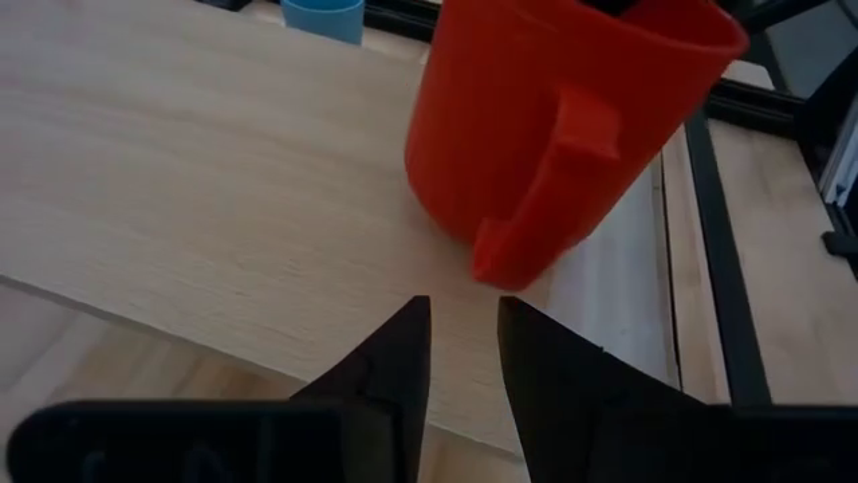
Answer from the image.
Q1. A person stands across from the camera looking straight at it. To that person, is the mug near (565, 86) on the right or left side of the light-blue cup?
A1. Left

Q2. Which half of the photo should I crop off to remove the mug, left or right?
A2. Right

